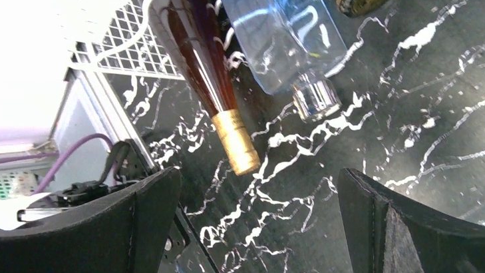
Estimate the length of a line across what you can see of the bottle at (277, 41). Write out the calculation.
True size ≈ 7.6 cm
Opposite edges: (246, 57), (330, 17)
Apparent size = sqrt((330 - 246)^2 + (57 - 17)^2) = 93 px
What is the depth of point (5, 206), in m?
0.319
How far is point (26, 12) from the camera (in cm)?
43.5
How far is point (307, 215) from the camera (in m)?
0.297
